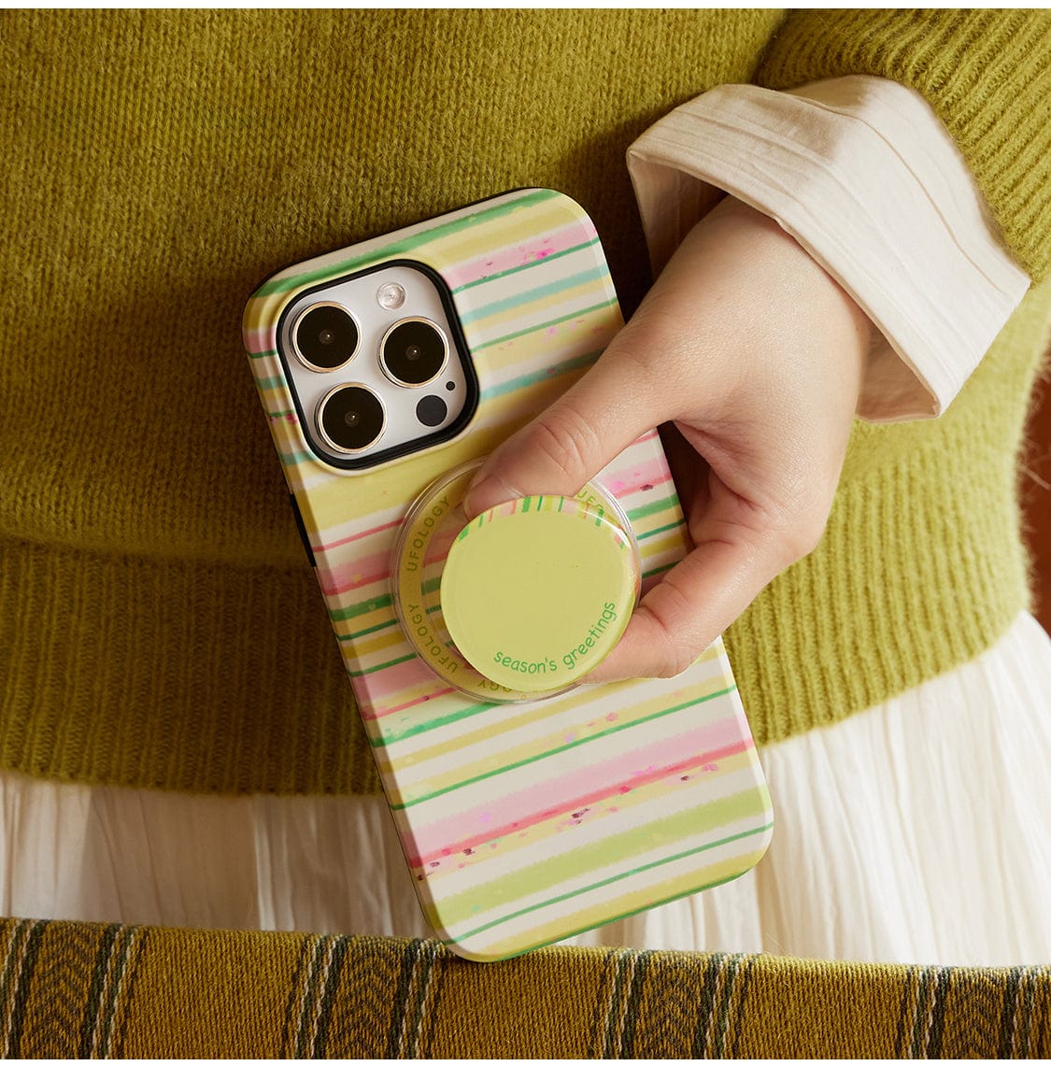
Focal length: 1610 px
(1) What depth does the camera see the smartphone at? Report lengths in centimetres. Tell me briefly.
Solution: Somewhere near 34.1 centimeters.
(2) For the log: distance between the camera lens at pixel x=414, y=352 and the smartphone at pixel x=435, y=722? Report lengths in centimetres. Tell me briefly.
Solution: 7.8 centimeters or so.
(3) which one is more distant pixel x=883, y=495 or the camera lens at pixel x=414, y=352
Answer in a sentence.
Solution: Pixel x=883, y=495 sits farther back.
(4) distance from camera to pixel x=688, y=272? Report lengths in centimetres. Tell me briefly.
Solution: Maybe 33.8 centimeters.
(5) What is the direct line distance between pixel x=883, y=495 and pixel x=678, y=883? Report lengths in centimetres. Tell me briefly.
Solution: 11.9 centimeters or so.
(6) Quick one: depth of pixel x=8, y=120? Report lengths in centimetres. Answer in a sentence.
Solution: Pixel x=8, y=120 sits about 34.1 centimeters away.
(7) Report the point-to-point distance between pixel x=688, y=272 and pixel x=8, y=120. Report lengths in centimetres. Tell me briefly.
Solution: About 14.7 centimeters.
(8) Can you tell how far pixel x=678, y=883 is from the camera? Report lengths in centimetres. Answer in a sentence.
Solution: It's roughly 35.0 centimeters from the lens.
